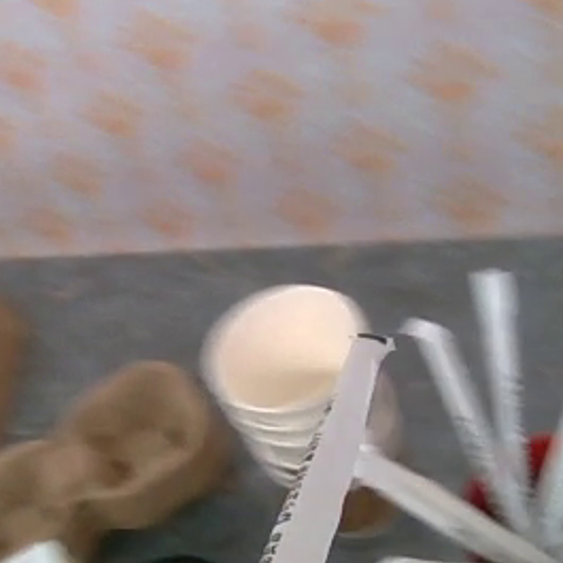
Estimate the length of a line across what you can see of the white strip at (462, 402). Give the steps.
Actual size: about 13.3 cm
Edges: (419, 318), (528, 532)
Size in the image = sqrt((528 - 419)^2 + (532 - 318)^2) = 240 px
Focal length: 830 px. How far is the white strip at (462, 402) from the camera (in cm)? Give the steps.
Distance from the camera = focal length * actual size / size in the image = 830 * 13.3 / 240 = 46.0 cm
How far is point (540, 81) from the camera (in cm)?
57.8
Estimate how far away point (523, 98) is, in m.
0.59
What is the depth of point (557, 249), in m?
0.66
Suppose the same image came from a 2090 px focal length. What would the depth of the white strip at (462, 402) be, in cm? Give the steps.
Distance from the camera = focal length * actual size / size in the image = 2090 * 13.3 / 240 = 115.8 cm
